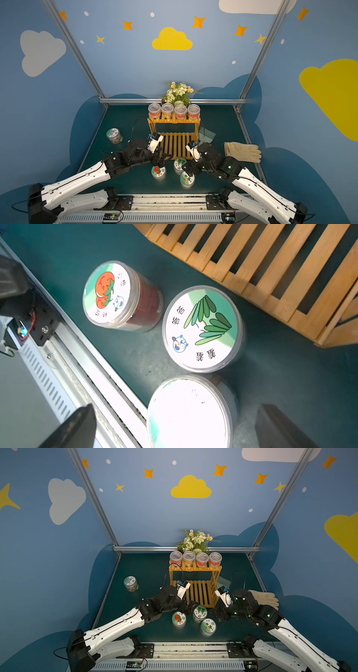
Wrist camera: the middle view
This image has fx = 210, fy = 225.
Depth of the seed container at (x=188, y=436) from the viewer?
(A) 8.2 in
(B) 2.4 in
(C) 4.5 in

A

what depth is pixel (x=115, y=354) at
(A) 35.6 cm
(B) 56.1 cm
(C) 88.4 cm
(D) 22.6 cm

A

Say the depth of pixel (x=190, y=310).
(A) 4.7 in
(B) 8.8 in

B

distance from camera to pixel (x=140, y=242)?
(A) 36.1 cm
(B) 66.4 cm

A

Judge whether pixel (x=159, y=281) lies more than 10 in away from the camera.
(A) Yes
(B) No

A

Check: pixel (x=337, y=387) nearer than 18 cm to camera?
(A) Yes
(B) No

B

